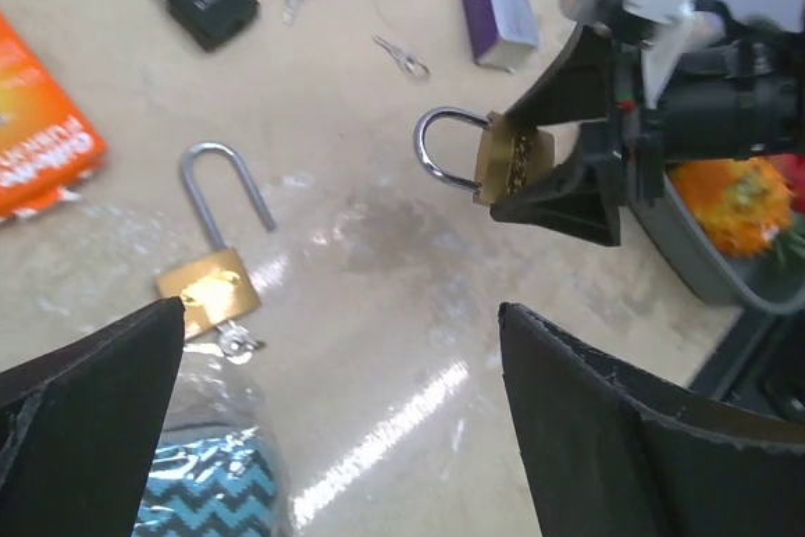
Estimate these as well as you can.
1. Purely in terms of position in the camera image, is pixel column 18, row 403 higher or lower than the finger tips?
Lower
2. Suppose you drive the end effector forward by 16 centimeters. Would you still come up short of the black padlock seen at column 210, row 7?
Yes
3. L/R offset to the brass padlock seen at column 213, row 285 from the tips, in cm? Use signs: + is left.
9.4
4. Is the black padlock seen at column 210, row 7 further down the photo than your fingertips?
No
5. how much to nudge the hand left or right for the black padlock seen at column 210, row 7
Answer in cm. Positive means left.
10.9
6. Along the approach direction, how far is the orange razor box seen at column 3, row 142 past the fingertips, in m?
0.179
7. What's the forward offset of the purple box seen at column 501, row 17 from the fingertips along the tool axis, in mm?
394
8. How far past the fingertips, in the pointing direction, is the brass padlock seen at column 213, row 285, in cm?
12.8
